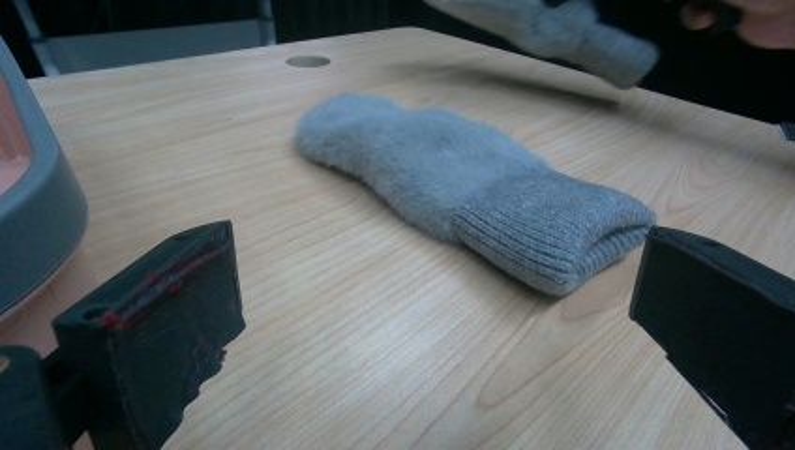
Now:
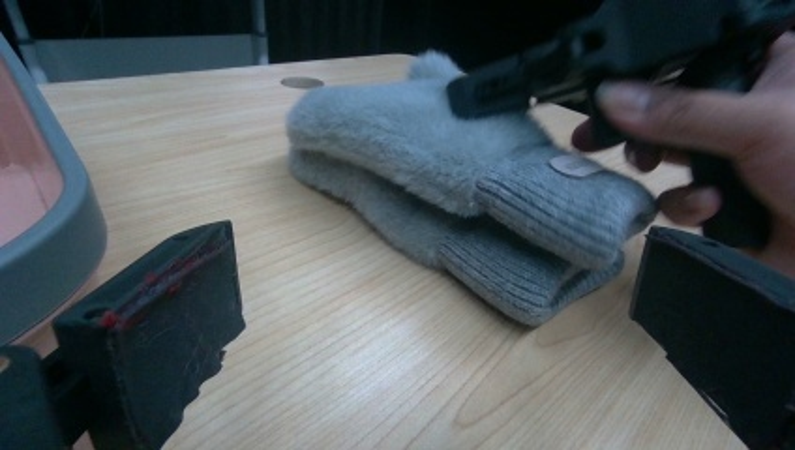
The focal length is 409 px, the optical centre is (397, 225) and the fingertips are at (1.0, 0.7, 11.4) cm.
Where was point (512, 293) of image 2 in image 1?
[534, 260]
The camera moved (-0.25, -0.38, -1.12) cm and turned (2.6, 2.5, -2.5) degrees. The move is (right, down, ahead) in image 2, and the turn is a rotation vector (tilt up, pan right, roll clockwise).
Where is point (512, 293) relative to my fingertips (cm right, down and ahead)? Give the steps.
In image 1: (534, 260)
Lens distortion: small
With the camera's turn undone = (534, 260) rotated by (-2.6, -2.5, 2.5) degrees = (513, 284)
Parallax in y = 284 - 293 = -9 px, too small to triangulate
Depth ≈ 18.2 cm
Right of the camera = (x - centre x) × depth / focal length = (512 - 397) × 18.2 / 409 = 5.1 cm
Down from the camera = (y - centre y) × depth / focal length = (293 - 225) × 18.2 / 409 = 3.0 cm
Offset = (right, down, depth) - fingertips = (5.1, 3.0, 18.2) - (1.0, 0.7, 11.4) = (4.1, 2.3, 6.8) cm
Between the fingers? no
